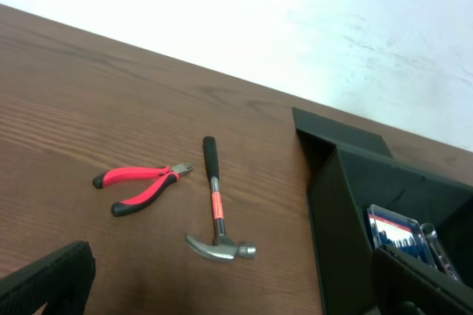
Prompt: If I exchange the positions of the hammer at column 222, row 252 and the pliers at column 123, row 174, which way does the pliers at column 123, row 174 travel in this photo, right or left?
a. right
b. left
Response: a. right

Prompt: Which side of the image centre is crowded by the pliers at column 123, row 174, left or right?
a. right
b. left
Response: b. left

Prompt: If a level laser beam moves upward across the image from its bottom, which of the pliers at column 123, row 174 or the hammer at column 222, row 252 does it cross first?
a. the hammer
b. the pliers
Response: a. the hammer

